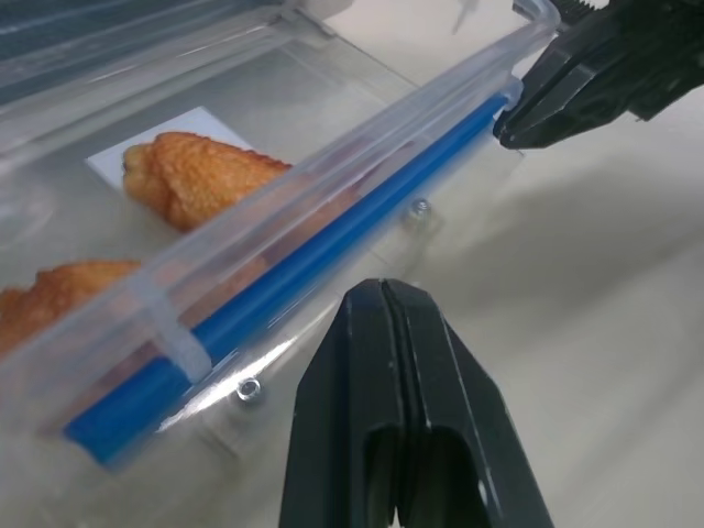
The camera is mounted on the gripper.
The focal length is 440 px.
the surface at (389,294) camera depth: 8.2 cm.
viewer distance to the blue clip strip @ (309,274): 10.1 cm.
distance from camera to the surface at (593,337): 17.2 cm.
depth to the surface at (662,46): 13.1 cm.
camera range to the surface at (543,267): 18.8 cm.
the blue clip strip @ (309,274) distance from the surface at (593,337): 13.0 cm.
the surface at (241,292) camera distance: 9.5 cm.
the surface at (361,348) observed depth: 6.7 cm.
